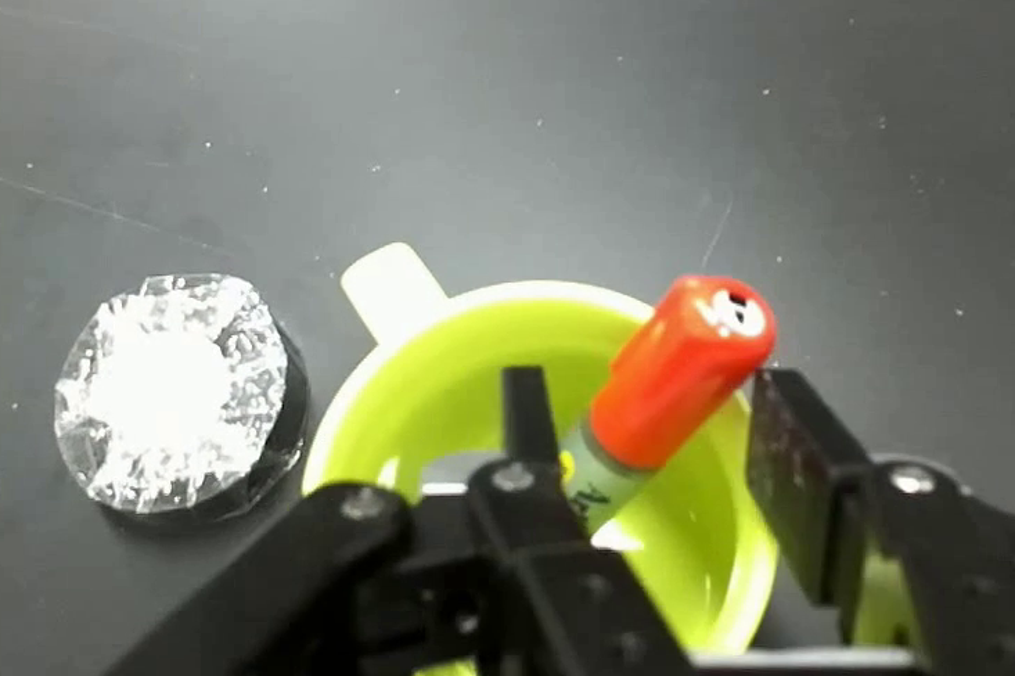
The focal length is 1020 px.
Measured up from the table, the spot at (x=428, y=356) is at 88mm.
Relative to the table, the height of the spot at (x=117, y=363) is 22mm.
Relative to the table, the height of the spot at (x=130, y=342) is 22mm.
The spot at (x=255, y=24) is 0mm above the table.
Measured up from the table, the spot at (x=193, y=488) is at 21mm.
